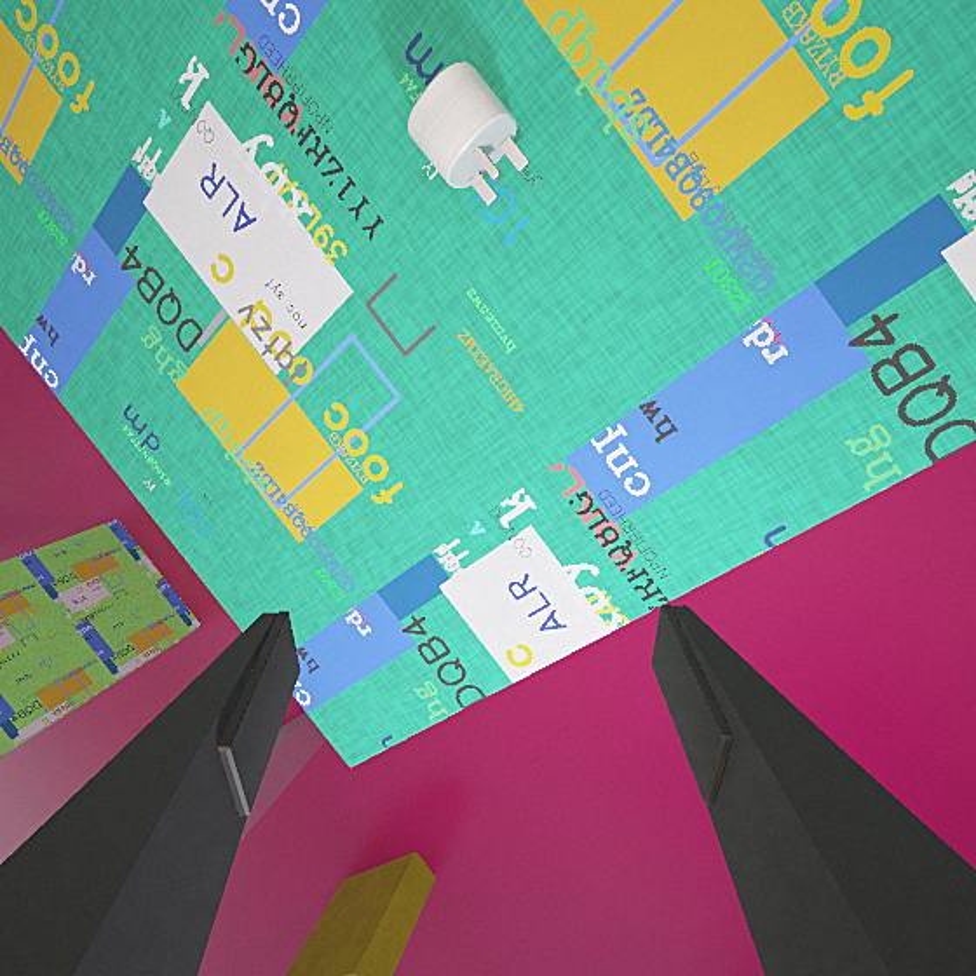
- distance from camera to the charger?
- 26 cm
- Relative to the gripper, is the spot at (x=882, y=351) on the left?
- nope
- In your own frame, how far and which ways do you need to move to touch the spot at (x=875, y=135)?
- 18 cm to the right / 10 cm up / 20 cm forward
- How much should the hand move in the plane perpendicular to the gripper's axis to point right at the charger?
- 0 cm to the left / 11 cm up
- From the wrist cam's point of view, where is the spot at (x=579, y=241) relative to the gripper's aim, horizontally and vertically?
- 6 cm to the right / 6 cm up
- would 40 cm of forward travel leave the gripper short of the spot at (x=579, y=241)
- nope
